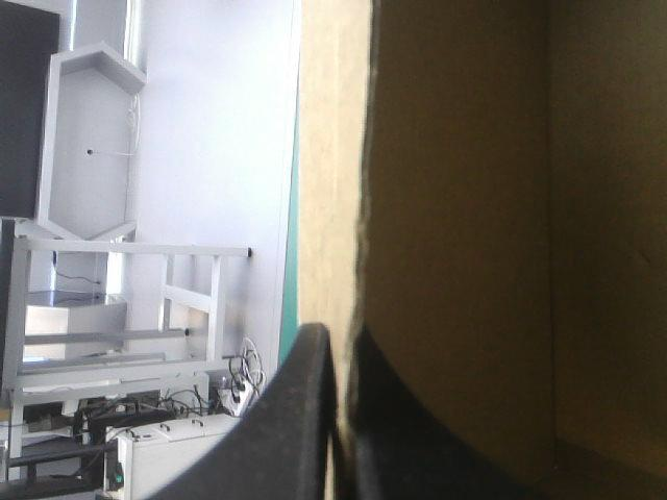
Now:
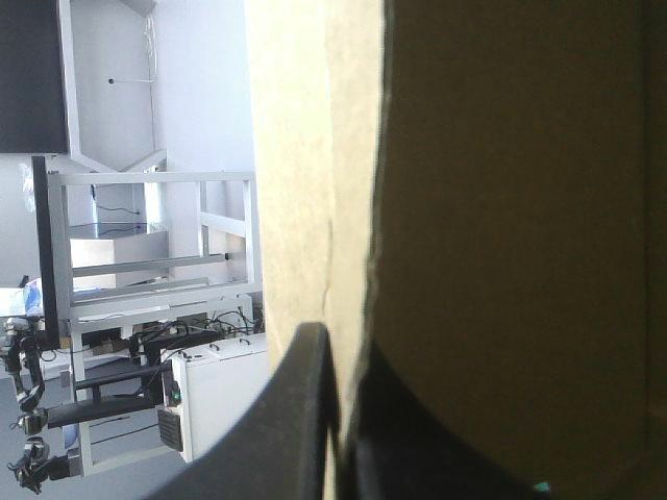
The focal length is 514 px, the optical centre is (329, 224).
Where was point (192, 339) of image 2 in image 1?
[141, 417]
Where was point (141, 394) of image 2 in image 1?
[79, 476]
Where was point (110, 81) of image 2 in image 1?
[89, 152]
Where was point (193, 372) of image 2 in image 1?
[140, 453]
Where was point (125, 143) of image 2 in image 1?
[95, 211]
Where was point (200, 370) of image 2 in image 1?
[148, 451]
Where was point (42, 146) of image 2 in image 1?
[10, 210]
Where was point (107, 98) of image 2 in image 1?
[83, 168]
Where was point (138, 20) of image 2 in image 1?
[124, 97]
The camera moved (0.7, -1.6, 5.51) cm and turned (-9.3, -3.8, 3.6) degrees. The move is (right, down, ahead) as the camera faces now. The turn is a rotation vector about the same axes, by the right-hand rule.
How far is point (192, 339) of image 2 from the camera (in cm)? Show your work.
In image 1: (141, 417)
Lens distortion: small
With the camera's turn undone = (141, 417) rotated by (9.3, 3.8, -3.6) degrees = (196, 333)
Shift in y = 333 - 339 = -6 px, too small to triangulate
Depth by eye ~ 255.2 cm
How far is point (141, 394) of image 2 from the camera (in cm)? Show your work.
In image 1: (79, 476)
Lens distortion: small
With the camera's turn undone = (79, 476) rotated by (9.3, 3.8, -3.6) degrees = (146, 387)
Shift in y = 387 - 394 = -7 px, too small to triangulate
Depth by eye ~ 222.9 cm
